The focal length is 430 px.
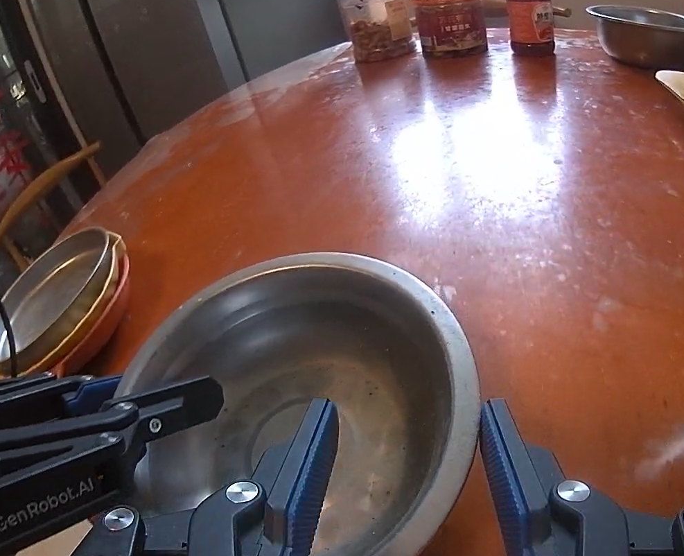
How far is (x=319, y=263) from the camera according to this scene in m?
0.180

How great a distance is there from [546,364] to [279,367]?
4.55 inches

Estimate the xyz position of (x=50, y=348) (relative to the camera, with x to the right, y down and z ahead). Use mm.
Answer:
(-183, 39, 217)

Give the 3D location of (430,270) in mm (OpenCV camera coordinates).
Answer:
(47, -4, 226)

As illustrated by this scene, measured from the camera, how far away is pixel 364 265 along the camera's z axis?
17.5 cm

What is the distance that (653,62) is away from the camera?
365 millimetres

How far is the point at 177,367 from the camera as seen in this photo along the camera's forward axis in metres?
0.177

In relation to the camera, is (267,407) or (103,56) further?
(103,56)

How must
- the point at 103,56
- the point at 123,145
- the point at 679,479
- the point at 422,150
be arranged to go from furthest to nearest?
1. the point at 123,145
2. the point at 103,56
3. the point at 422,150
4. the point at 679,479

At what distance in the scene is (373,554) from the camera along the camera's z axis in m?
0.091

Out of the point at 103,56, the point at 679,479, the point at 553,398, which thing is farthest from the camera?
the point at 103,56

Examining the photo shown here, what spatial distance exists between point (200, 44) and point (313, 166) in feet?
2.674

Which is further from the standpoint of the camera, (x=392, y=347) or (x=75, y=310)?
(x=75, y=310)

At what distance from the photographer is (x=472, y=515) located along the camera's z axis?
12.9cm

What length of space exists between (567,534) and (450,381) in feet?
0.211

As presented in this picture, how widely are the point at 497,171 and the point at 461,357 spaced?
0.194m

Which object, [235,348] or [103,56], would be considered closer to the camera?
[235,348]

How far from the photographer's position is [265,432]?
0.171 meters

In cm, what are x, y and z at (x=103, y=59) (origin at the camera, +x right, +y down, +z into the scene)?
(-79.7, -69.5, 109.3)

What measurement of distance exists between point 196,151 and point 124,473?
0.467 m

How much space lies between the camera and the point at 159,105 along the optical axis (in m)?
1.132

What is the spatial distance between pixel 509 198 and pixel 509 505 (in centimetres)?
21.6

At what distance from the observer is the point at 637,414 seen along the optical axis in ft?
0.430
